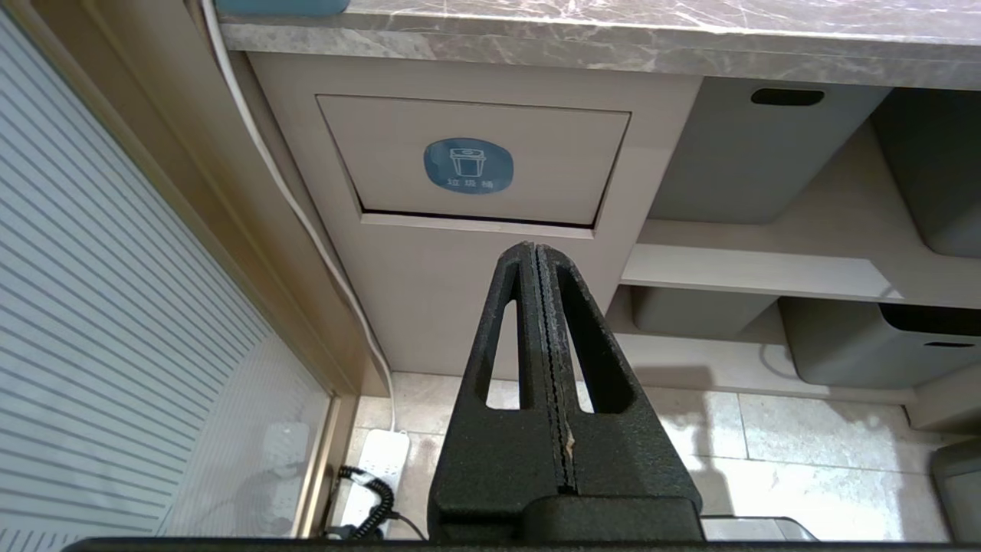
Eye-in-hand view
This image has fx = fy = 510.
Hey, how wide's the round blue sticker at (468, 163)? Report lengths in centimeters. The span of the round blue sticker at (468, 163) from edge to edge is 9.9 cm.
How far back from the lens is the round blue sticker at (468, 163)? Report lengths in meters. The round blue sticker at (468, 163) is at a depth of 0.561 m.
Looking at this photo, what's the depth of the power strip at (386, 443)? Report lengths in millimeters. The distance between the lens and the power strip at (386, 443) is 1046 mm.
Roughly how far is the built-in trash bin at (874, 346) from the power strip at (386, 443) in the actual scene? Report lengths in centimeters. The 3D distance between the built-in trash bin at (874, 346) and the power strip at (386, 443) comes to 93.1 cm.
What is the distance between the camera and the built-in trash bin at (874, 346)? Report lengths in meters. The built-in trash bin at (874, 346) has a depth from the camera of 0.882 m.
